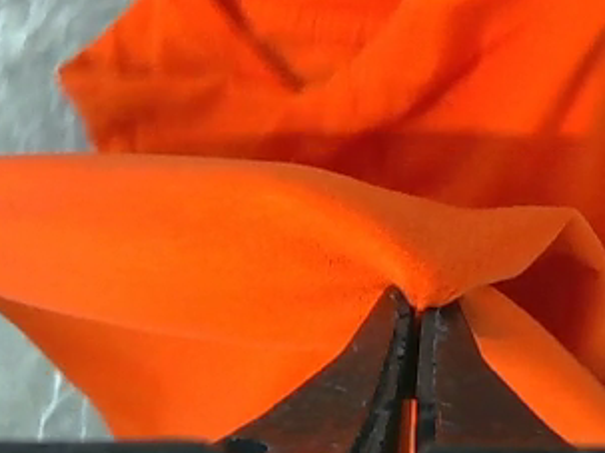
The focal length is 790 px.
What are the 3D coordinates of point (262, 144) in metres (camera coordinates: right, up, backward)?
(-0.014, 0.032, -0.310)

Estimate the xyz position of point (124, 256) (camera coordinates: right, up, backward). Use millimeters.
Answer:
(-42, -7, -201)

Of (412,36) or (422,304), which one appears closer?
(422,304)

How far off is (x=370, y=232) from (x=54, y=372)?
0.334 meters

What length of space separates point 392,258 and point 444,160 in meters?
0.132

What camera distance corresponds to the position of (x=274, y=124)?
12.00 inches

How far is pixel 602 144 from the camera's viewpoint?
0.781 ft

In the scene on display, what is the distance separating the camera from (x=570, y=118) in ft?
0.785

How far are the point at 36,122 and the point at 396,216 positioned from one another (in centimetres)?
29.3

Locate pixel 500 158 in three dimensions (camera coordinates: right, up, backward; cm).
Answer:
(6.5, 2.2, -25.3)

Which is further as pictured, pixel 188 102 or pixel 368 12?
pixel 188 102

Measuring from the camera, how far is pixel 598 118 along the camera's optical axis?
0.236 metres

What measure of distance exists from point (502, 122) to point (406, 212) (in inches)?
4.59

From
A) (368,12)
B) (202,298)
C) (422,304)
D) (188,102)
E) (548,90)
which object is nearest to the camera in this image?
(422,304)

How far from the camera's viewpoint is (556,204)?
0.811 feet

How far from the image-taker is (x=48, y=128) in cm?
39.5

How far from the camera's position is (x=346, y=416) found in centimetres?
8.6

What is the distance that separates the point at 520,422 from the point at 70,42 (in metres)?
0.333

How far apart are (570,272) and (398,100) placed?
8.9 cm

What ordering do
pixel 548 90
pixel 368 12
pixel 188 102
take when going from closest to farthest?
pixel 548 90
pixel 368 12
pixel 188 102

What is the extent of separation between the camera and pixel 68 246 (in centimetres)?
21.5

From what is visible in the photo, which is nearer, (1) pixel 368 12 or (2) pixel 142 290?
(2) pixel 142 290

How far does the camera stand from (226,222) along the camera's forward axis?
6.92 inches
